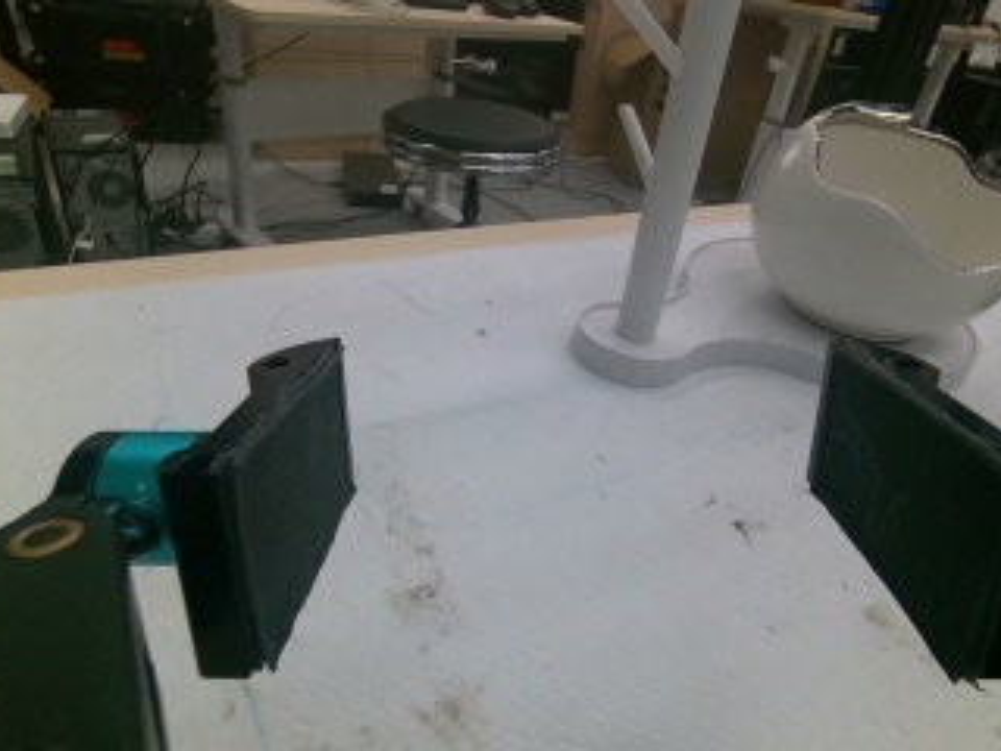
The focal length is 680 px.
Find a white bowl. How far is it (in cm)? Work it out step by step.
Pixel: (893, 236)
Endpoints: (771, 166), (1000, 300)
Size in the image = √((1000 − 771)² + (300 − 166)²) = 265 px
True size ≈ 12.8 cm
Depth = focal length × true size / size in the image = 680 × 12.8 / 265 = 32.8 cm
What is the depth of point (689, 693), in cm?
19.1
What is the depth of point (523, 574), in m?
0.218
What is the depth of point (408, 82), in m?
1.831
